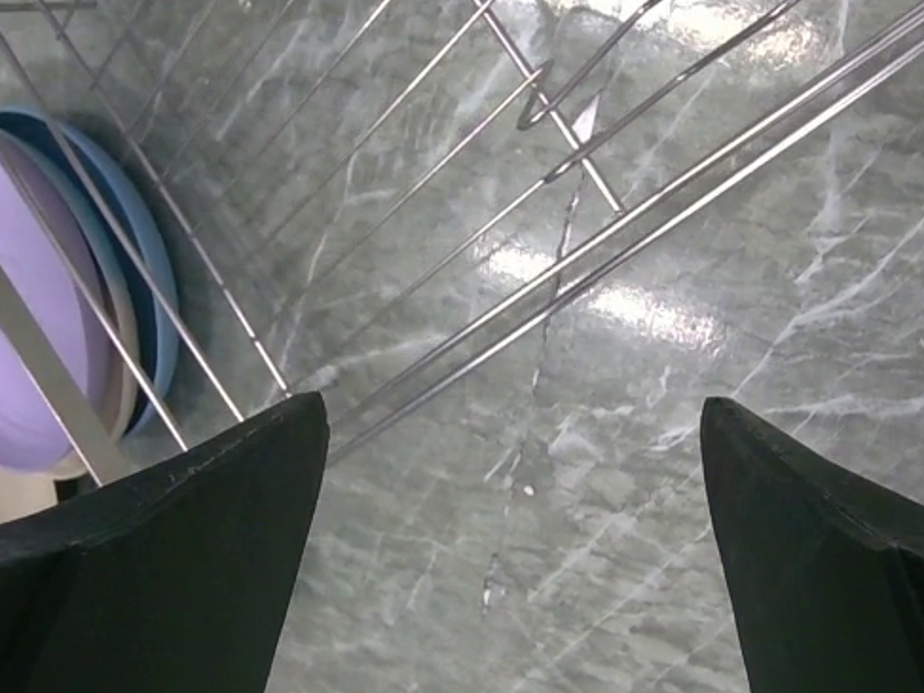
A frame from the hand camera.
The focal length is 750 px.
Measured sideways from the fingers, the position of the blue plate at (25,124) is 268 millimetres to the left.
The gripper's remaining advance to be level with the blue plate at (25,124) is 247 millimetres.
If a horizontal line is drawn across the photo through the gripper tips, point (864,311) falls above it.
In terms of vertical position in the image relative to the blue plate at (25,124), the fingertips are further down.
